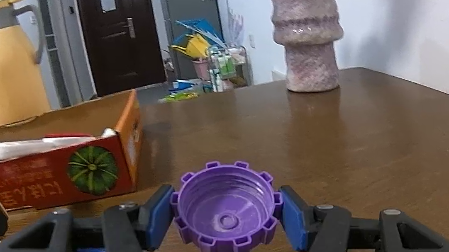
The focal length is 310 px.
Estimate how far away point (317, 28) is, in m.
0.513
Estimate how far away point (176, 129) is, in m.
0.495
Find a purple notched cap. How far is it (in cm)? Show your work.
Location: (225, 214)
Edges: (174, 211), (278, 209)
Span in the image = sqrt((278 - 174)^2 + (211 - 209)^2) = 104 px
Physical span: about 4.3 cm
Distance = focal length * physical span / span in the image = 310 * 4.3 / 104 = 12.8 cm
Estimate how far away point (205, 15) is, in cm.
295.4
